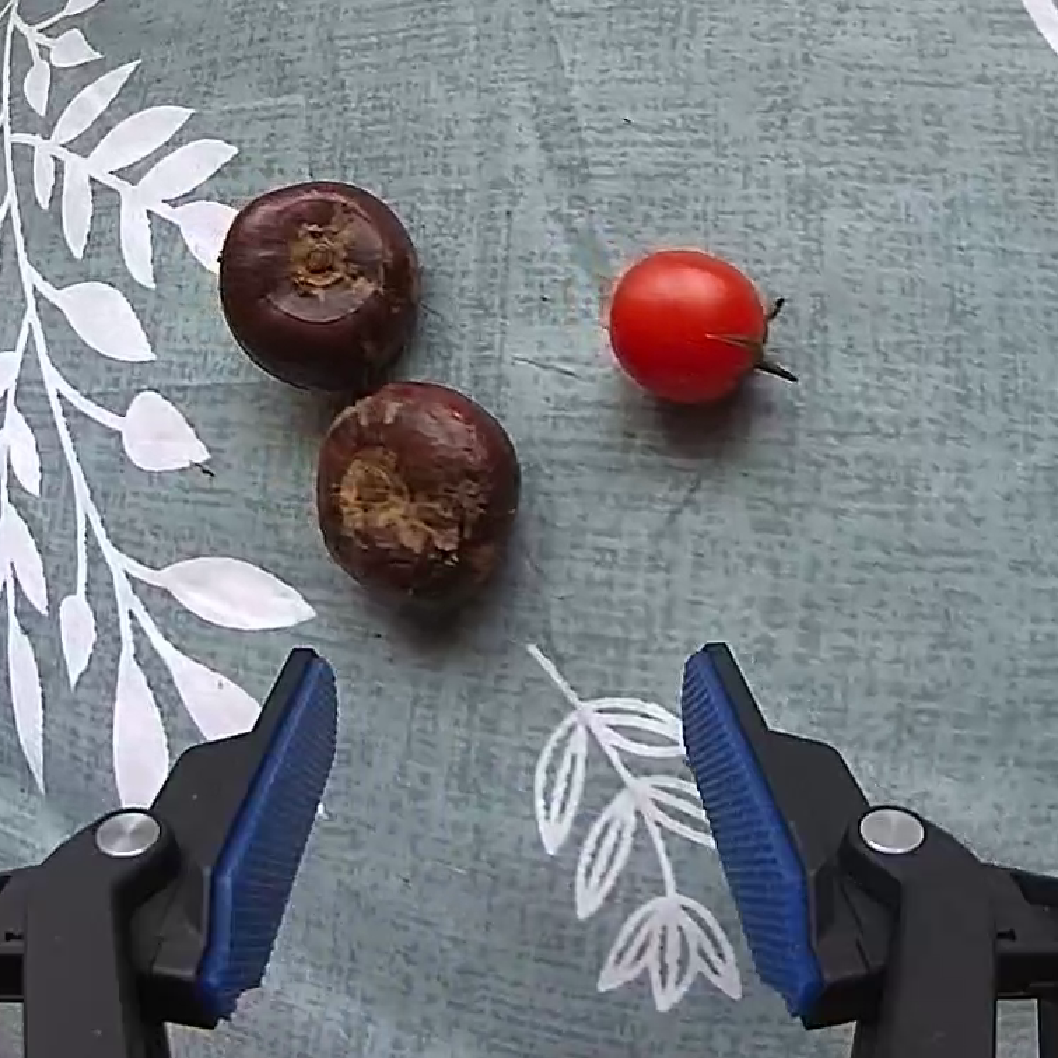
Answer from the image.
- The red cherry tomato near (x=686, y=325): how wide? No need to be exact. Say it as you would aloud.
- three centimetres
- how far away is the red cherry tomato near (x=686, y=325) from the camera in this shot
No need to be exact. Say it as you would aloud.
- fourteen centimetres
